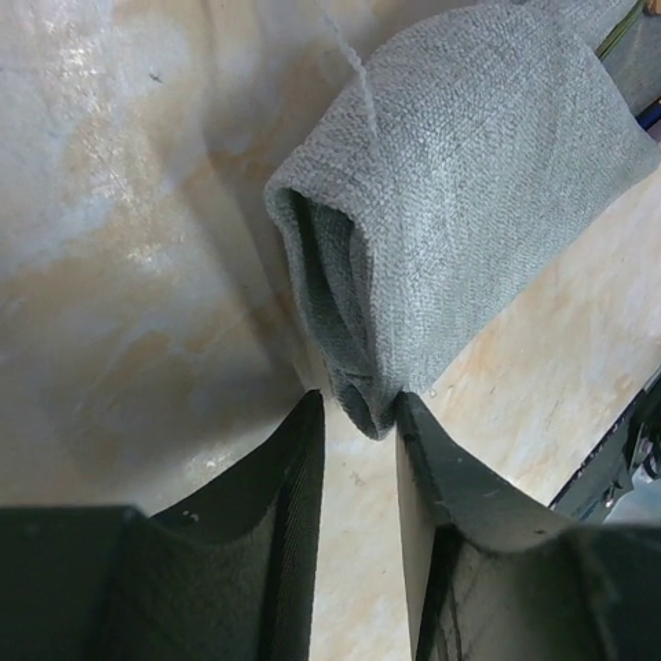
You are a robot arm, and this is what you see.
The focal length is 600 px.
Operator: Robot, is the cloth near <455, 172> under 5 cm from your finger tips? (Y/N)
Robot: N
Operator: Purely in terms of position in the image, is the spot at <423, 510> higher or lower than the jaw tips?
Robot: lower
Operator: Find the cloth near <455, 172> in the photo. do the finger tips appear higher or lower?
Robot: lower
